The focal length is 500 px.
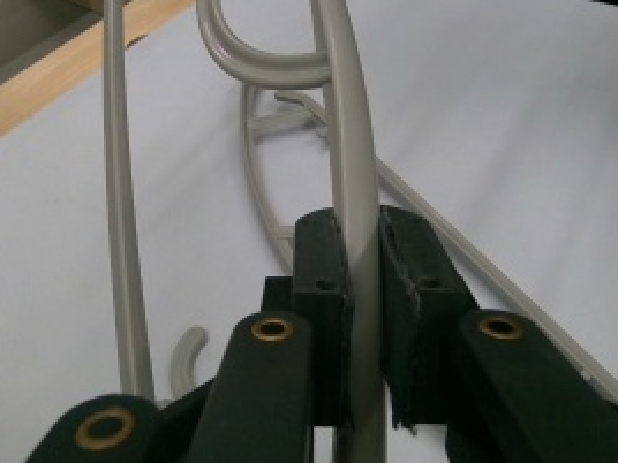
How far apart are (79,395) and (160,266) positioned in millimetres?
88

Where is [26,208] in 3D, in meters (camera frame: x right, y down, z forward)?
(-0.202, -0.017, 0.355)

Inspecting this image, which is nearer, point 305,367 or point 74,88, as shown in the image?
point 305,367

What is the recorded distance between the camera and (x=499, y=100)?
40.0 centimetres

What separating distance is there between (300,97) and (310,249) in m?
0.334

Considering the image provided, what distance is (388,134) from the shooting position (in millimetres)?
383

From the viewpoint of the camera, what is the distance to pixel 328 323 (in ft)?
0.248

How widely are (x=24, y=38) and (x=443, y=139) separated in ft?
5.545

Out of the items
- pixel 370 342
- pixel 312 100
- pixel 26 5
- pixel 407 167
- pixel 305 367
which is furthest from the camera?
pixel 26 5

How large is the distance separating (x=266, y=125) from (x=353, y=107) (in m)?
0.307

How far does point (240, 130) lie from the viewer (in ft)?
1.261

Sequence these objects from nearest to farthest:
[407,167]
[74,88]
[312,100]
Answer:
[407,167] < [312,100] < [74,88]

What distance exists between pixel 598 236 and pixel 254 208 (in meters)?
0.224

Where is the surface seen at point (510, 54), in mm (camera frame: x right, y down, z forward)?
(178, -157, 436)

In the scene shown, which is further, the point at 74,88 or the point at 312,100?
the point at 74,88

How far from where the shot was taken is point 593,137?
1.212ft

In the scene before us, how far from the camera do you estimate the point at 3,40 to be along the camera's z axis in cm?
159.0

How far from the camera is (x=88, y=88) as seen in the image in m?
0.437

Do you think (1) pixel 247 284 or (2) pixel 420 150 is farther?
(2) pixel 420 150

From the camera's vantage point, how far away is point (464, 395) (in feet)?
0.226

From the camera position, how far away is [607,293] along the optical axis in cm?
29.2

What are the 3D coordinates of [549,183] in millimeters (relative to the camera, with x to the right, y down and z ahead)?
(166, -34, 344)

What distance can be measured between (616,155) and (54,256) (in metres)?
0.396
